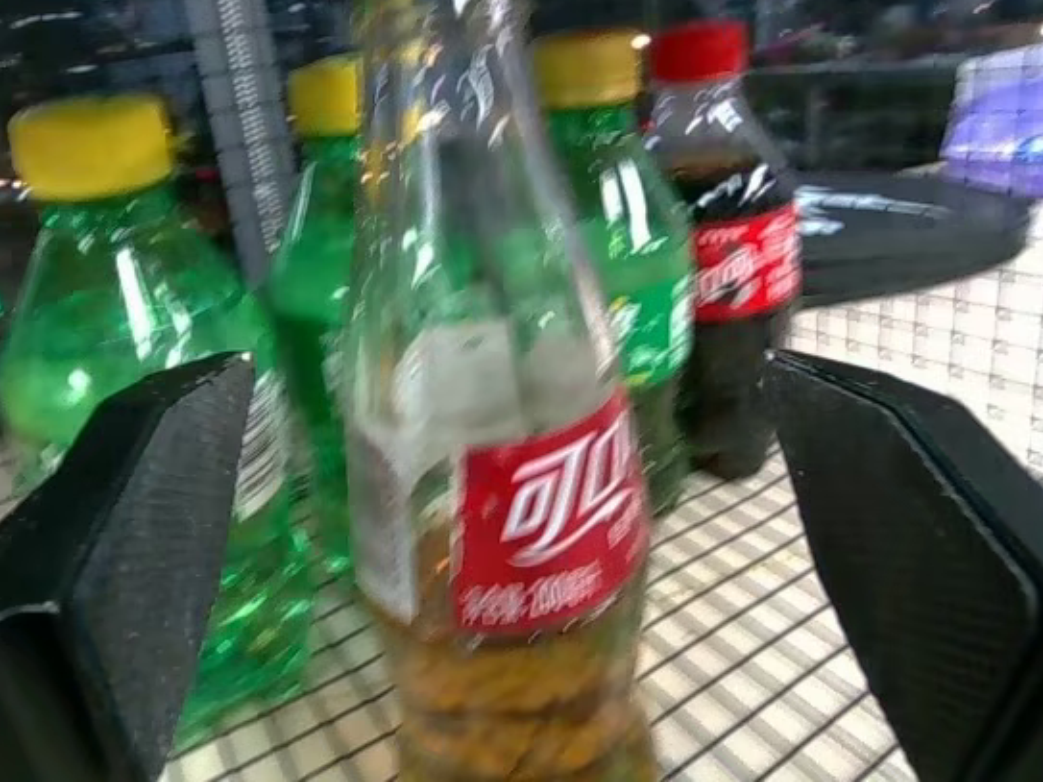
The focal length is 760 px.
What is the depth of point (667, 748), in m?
0.186
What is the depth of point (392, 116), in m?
0.121
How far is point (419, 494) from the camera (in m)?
0.123
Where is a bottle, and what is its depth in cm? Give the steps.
Location: (725, 166)
Endpoints: (709, 21), (754, 471)
Apparent size = √((754 − 709)² + (471 − 21)²) = 452 px
Actual size ≈ 16.3 cm
Depth = focal length × actual size ÷ apparent size = 760 × 16.3 ÷ 452 = 27.4 cm
